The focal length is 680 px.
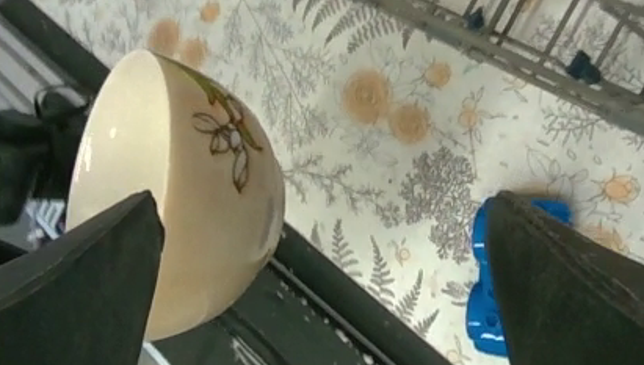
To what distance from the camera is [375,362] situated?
482 mm

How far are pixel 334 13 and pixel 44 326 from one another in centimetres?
45.1

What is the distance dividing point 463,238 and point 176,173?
273 mm

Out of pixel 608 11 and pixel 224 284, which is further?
pixel 608 11

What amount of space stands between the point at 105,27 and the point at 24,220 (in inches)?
8.28

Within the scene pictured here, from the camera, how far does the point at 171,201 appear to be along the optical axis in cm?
22.1

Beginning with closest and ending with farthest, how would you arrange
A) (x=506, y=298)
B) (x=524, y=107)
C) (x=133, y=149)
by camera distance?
(x=506, y=298), (x=133, y=149), (x=524, y=107)

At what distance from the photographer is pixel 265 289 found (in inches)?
20.87

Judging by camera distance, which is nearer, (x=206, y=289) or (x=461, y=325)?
(x=206, y=289)

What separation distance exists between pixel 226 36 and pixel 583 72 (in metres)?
0.293

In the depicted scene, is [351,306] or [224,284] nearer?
[224,284]

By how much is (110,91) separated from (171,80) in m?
0.067

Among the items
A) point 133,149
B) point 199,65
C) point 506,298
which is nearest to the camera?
point 506,298

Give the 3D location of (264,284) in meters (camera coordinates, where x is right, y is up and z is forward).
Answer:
(-0.045, -0.077, 0.531)

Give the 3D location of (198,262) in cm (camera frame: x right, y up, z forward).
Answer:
(-4.2, -2.7, 23.5)

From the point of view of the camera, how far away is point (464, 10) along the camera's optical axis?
1.508ft

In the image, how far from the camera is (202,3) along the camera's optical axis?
0.583m

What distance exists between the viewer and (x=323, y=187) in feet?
1.674

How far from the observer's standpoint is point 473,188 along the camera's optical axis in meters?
0.451

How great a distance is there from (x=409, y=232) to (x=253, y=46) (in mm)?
204

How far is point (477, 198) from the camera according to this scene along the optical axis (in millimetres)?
450

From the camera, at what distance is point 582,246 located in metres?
0.106

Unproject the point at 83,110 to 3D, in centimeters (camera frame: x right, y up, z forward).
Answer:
(-21.4, 6.5, 60.5)
